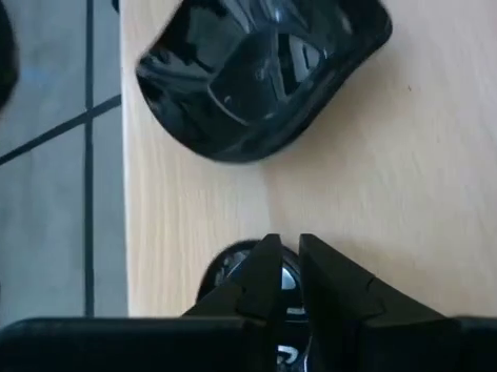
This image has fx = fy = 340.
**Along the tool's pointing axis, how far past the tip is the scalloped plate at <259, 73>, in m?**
0.044 metres

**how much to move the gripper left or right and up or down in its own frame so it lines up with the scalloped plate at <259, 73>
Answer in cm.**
1.1 centimetres to the left, then 5.4 centimetres up

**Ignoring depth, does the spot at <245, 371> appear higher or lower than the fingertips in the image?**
lower

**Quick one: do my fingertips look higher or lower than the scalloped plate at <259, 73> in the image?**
lower

